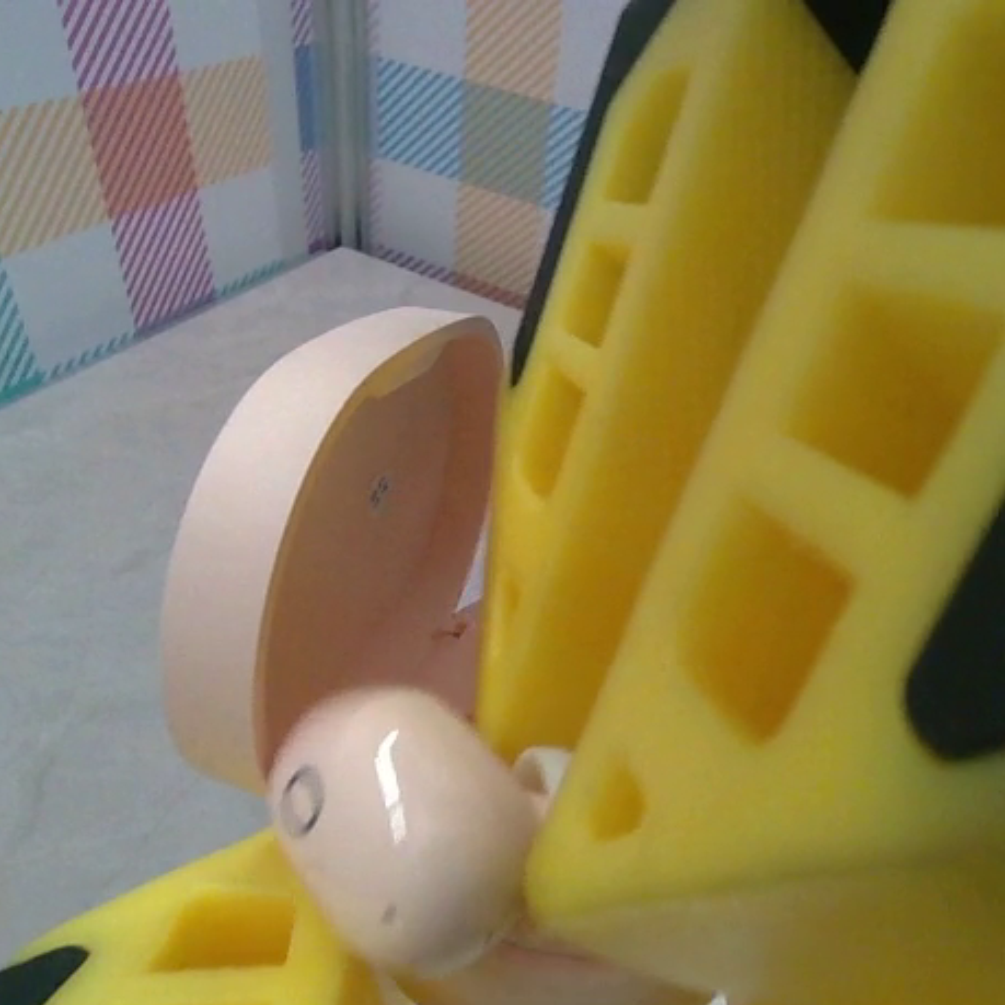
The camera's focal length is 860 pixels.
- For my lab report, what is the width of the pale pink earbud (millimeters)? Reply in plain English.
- To grasp the pale pink earbud, the gripper must open about 20 mm.
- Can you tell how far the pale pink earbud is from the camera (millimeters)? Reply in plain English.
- The range from the camera to the pale pink earbud is 52 mm.
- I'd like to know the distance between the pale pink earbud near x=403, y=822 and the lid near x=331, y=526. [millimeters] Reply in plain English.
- Measured in 3D, the distance from the pale pink earbud near x=403, y=822 to the lid near x=331, y=526 is 26 mm.
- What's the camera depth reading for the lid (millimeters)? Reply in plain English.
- The photo places the lid at a depth of 68 mm.
